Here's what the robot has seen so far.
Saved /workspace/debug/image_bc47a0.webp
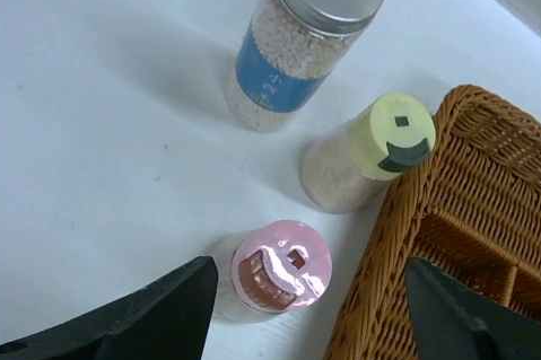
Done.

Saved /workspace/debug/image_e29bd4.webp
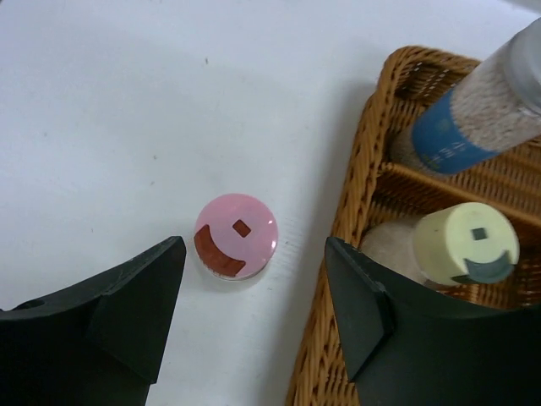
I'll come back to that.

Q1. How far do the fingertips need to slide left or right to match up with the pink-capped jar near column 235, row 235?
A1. left by 1.1cm

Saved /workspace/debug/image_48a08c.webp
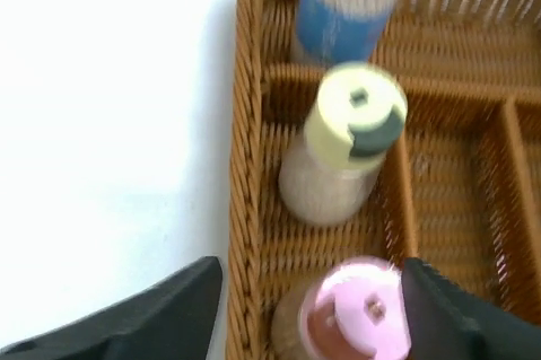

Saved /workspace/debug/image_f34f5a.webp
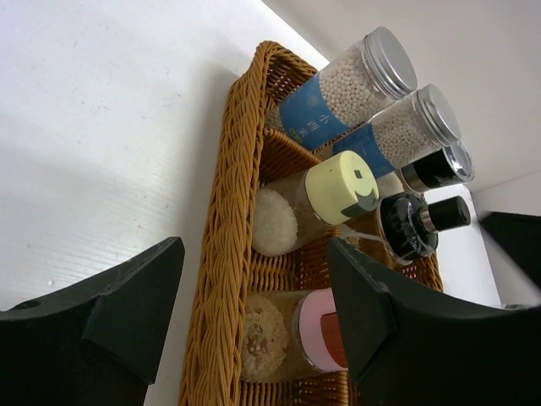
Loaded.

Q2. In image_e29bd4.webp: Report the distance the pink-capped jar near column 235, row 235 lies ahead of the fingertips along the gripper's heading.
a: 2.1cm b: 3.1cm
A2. a

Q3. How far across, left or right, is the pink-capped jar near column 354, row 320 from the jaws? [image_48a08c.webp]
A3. right by 1.8cm

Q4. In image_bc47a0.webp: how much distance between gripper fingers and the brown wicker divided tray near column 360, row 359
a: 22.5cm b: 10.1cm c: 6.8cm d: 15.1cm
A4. d

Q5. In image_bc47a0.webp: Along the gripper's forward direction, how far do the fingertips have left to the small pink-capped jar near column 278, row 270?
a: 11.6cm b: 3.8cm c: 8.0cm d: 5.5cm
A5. b

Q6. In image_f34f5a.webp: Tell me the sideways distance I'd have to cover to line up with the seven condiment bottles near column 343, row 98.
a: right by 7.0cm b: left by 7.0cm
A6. a

